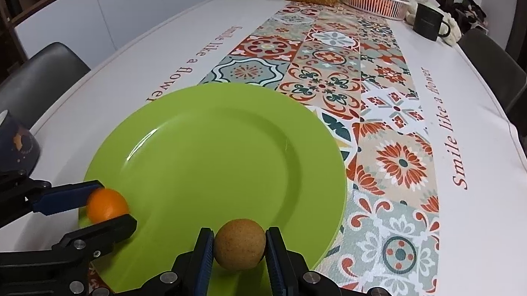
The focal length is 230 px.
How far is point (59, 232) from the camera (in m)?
0.169
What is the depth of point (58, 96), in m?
0.356
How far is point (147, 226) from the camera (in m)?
0.162
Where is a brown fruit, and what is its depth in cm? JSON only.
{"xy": [240, 244], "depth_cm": 10.1}
